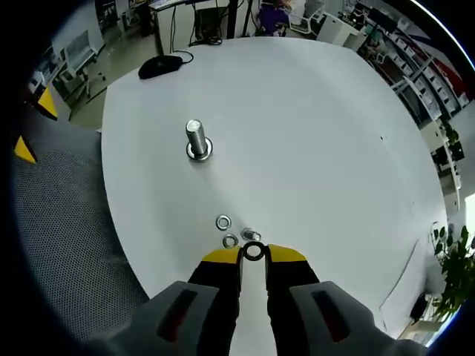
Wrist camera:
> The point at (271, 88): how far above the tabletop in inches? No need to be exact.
0 inches
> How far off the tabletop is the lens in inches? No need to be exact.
8 inches
